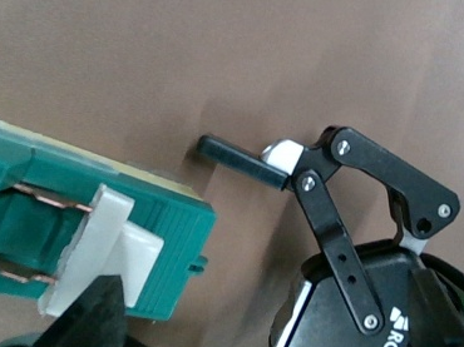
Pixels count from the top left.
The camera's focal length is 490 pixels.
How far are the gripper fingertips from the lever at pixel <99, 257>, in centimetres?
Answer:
5.3 centimetres
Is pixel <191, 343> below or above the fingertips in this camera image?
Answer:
below
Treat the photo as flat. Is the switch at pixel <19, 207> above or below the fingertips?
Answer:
above
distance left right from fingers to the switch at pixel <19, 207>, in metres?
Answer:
0.068 metres to the left
